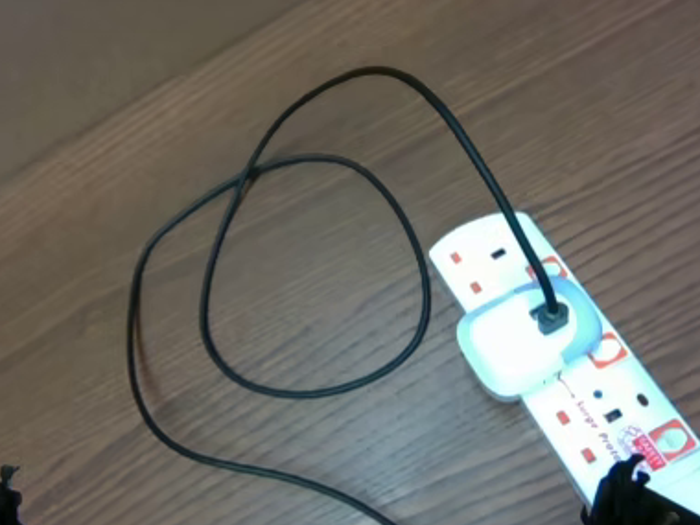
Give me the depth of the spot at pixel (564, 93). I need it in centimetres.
around 42 cm
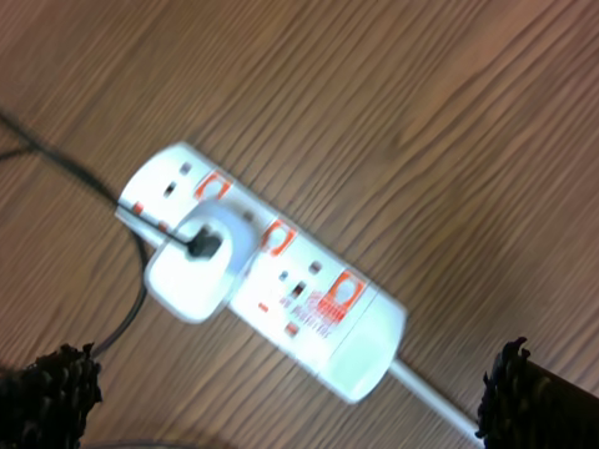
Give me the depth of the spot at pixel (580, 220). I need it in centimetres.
around 26 cm
